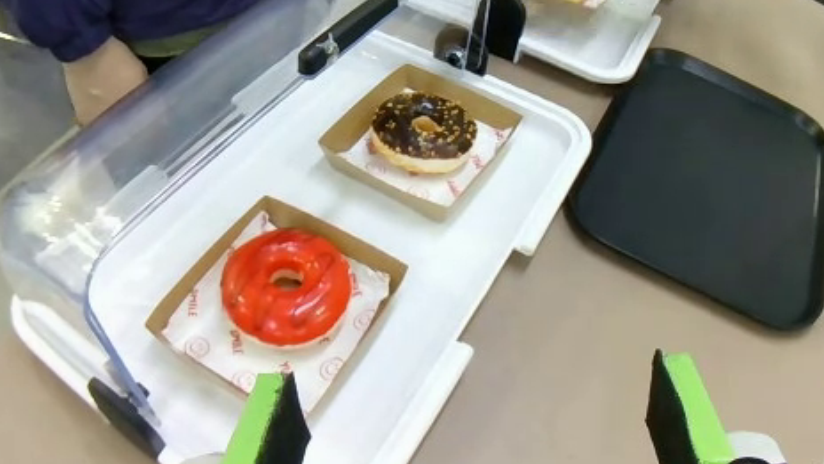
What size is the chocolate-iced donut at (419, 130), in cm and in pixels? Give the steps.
True size ≈ 9.0 cm
Opposite edges: (373, 116), (471, 149)
Apparent size = √((471 − 373)² + (149 − 116)²) = 103 px
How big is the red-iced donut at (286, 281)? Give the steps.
True size ≈ 9.0 cm
Opposite edges: (222, 288), (350, 288)
Apparent size = 350 − 222 = 128 px
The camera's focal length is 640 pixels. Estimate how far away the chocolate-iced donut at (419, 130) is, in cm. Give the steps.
Distance = focal length × true size / apparent size = 640 × 9.0 / 103 = 55.9 cm
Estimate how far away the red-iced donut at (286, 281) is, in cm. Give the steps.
Distance = focal length × true size / apparent size = 640 × 9.0 / 128 = 45.0 cm
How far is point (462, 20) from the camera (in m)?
0.70
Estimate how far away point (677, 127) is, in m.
0.66
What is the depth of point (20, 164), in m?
1.74
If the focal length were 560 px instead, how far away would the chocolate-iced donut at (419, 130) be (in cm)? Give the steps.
Distance = focal length × true size / apparent size = 560 × 9.0 / 103 = 48.9 cm
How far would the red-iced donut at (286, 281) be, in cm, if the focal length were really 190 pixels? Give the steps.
Distance = focal length × true size / apparent size = 190 × 9.0 / 128 = 13.4 cm
